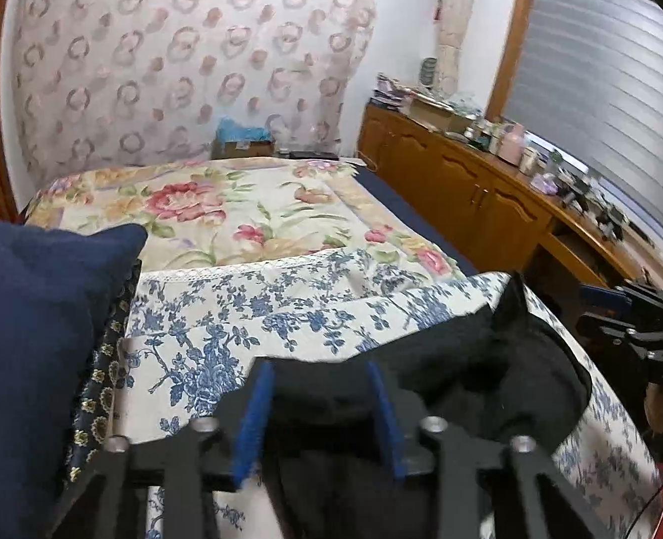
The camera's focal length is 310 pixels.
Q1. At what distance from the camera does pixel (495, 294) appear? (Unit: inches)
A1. About 14 inches.

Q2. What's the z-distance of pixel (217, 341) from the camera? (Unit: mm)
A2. The camera is 226 millimeters from pixel (217, 341).

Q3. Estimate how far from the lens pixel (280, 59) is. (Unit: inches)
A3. It's roughly 60 inches from the lens.

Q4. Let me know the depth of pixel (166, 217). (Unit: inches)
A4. It's roughly 32 inches from the lens.

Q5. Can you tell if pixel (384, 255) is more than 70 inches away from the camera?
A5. no

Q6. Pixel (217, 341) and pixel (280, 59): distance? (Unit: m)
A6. The distance is about 1.87 meters.

